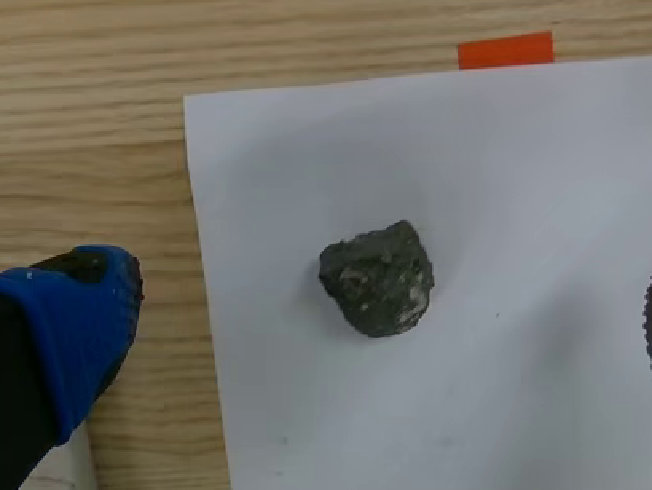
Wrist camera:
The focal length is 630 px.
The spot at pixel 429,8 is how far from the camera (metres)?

Roughly 0.132 m.

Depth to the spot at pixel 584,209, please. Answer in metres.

0.139 m or so.

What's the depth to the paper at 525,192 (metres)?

Approximately 0.139 m.

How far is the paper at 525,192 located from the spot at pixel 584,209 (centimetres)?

approx 1.4 cm

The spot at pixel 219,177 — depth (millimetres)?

That's 140 mm.

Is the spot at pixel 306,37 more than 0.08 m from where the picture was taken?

yes

